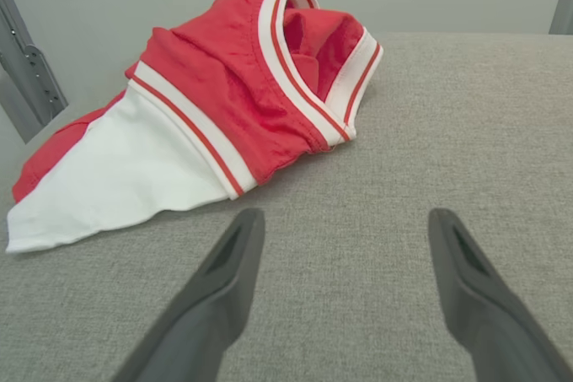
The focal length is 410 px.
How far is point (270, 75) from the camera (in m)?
0.25
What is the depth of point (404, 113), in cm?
29.8
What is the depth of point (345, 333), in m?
0.18
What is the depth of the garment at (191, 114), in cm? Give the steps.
True size ≈ 24.2 cm
Endpoints: (16, 203), (363, 27)
Size in the image = √((363 − 16)² + (203 − 27)²) = 389 px
Depth = focal length × true size ÷ size in the image = 410 × 24.2 ÷ 389 = 25.5 cm
